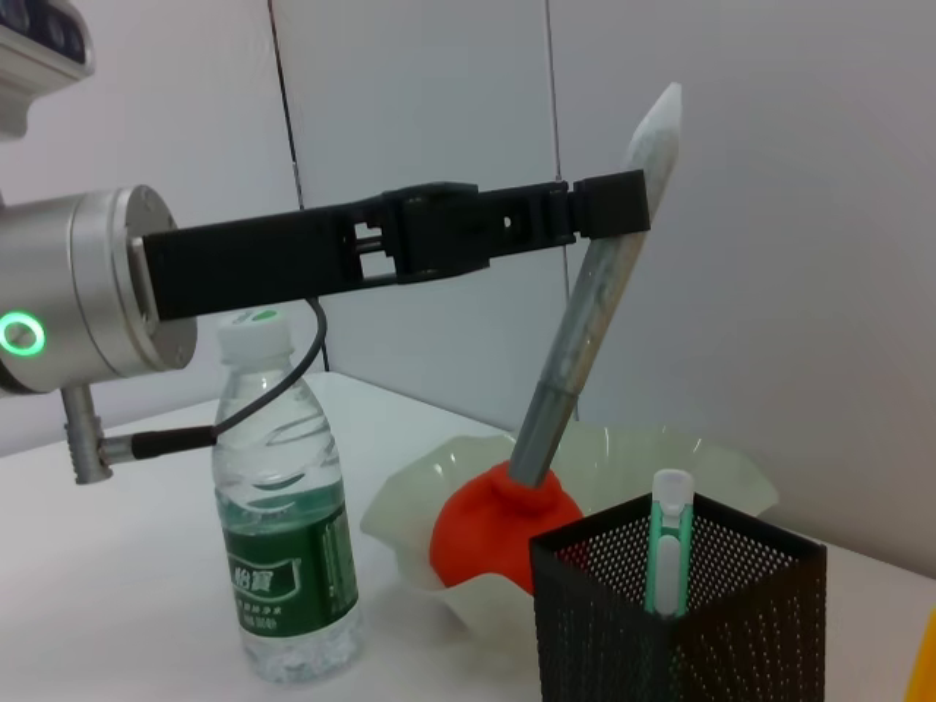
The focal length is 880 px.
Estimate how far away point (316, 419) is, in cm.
41.9
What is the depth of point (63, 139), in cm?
80.7
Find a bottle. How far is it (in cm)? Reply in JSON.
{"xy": [274, 461], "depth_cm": 40.5}
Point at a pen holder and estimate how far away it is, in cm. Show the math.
Position in the image: (746, 642)
Edge pixels: (534, 598), (825, 598)
Size in the image = 825 - 534 = 291 px
Actual size ~ 9.7 cm
Depth = focal length * actual size / size in the image = 880 * 9.7 / 291 = 29.3 cm
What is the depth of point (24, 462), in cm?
78.6
